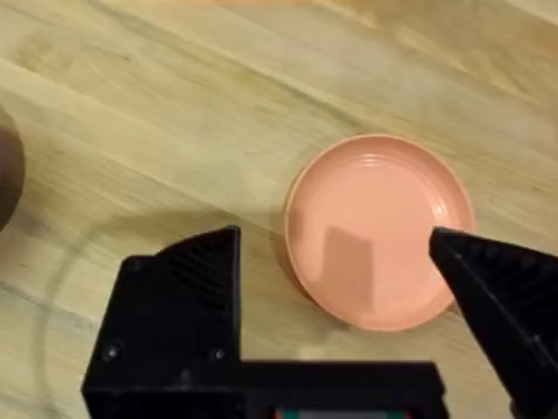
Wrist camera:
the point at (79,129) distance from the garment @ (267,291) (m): Garment not visible
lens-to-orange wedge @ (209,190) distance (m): Not in this picture
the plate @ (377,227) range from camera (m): 0.413
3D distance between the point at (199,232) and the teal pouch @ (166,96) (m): Teal pouch not found
